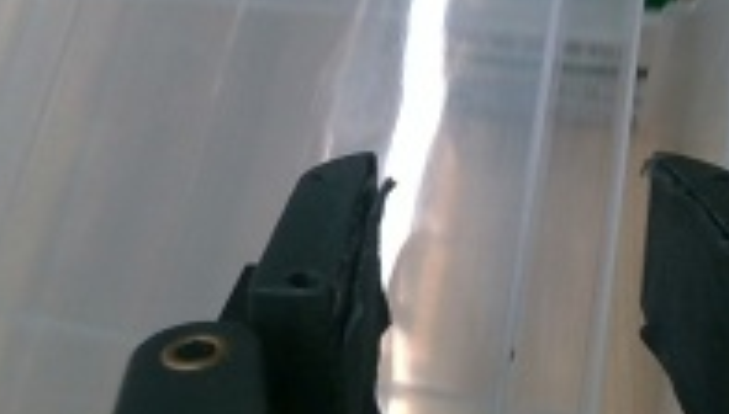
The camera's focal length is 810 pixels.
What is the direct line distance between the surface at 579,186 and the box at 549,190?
1.0 centimetres
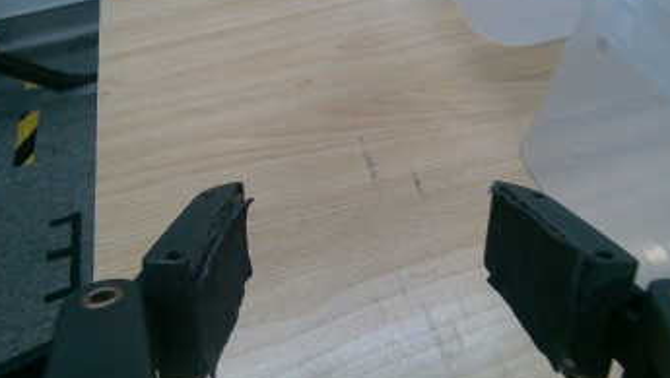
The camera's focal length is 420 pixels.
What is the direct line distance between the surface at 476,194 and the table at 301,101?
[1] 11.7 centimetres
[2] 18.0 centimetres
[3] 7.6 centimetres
1
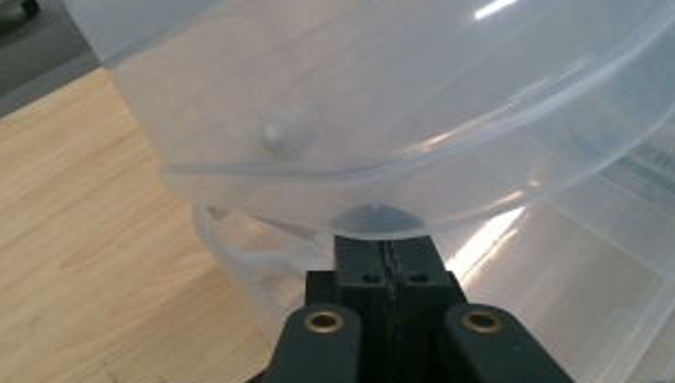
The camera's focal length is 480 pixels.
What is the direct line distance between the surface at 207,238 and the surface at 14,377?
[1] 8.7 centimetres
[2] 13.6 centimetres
2
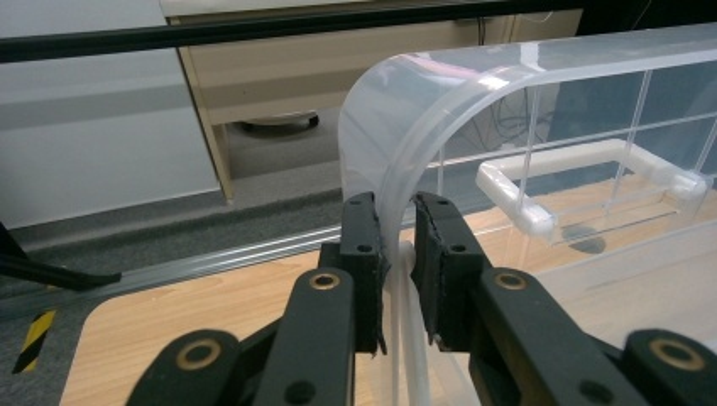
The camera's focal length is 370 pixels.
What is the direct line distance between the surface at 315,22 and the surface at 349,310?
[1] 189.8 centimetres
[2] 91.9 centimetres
2
